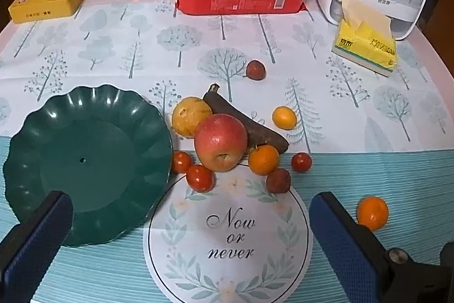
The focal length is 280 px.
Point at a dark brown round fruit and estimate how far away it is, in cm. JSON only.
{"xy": [277, 180], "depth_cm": 32.4}
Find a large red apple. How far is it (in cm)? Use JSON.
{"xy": [221, 137], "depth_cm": 32.1}
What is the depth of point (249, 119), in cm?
37.6
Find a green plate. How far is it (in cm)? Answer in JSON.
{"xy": [98, 145], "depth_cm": 37.7}
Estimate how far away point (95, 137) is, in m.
0.39
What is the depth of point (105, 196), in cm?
33.5
